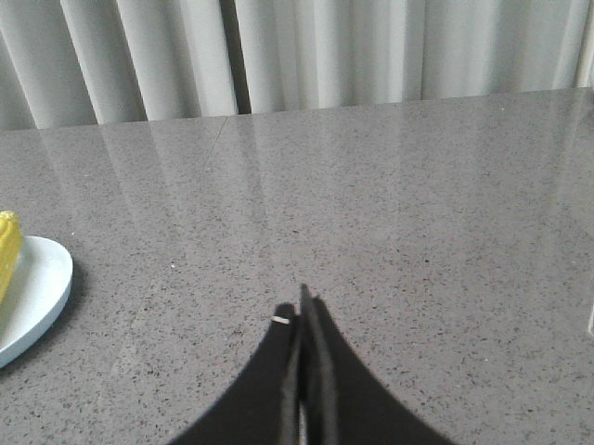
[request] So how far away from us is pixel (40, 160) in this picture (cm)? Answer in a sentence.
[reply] Looking through the camera, pixel (40, 160) is about 65.7 cm away.
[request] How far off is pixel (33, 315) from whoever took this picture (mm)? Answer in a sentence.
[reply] The distance between the lens and pixel (33, 315) is 370 mm.
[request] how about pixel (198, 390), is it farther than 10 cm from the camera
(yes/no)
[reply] Yes
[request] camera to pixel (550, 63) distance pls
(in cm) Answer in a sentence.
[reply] The camera sees pixel (550, 63) at a depth of 71.3 cm.
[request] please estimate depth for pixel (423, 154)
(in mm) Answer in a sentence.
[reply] The distance from the camera to pixel (423, 154) is 569 mm.
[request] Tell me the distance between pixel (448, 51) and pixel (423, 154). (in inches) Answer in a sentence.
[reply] The vector from pixel (448, 51) to pixel (423, 154) has a length of 9.9 in.
